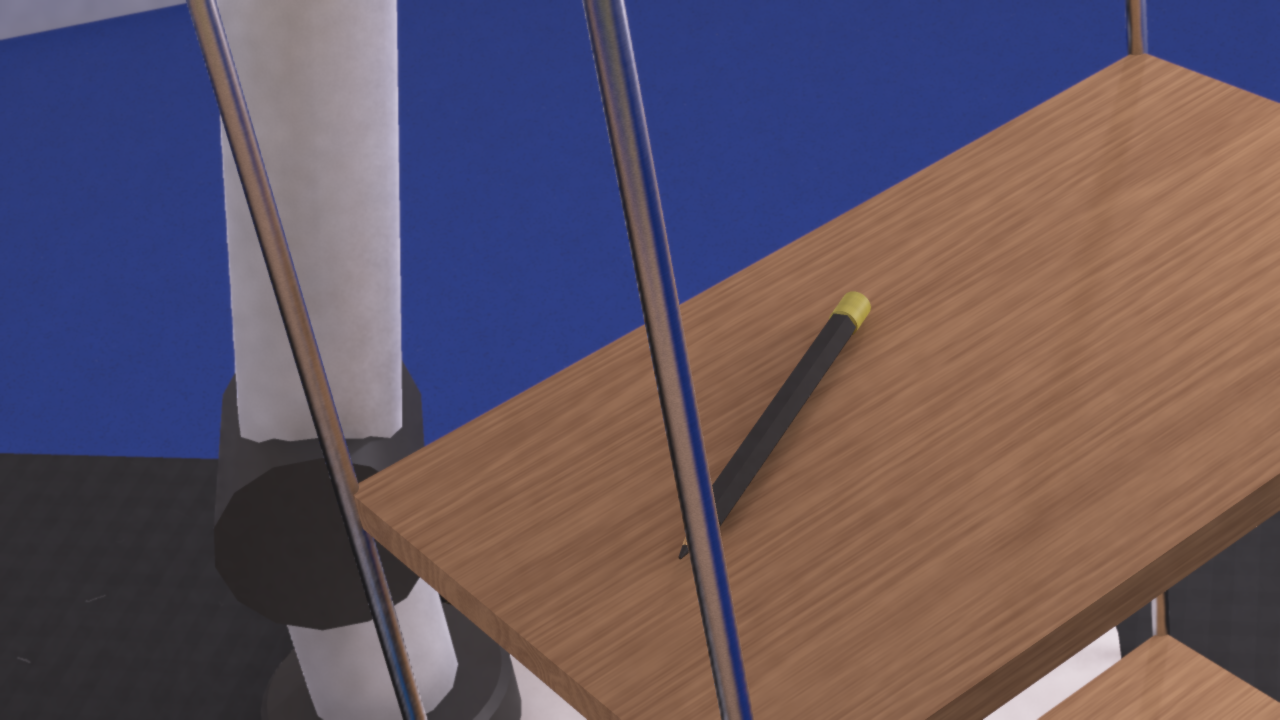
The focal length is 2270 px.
3D distance between the point at (577, 714) and the pencil seen at (787, 404) (meters) = 0.43
depth to the point at (73, 122) (meters) = 3.49
camera-to-point at (151, 648) distance (meters) = 1.21
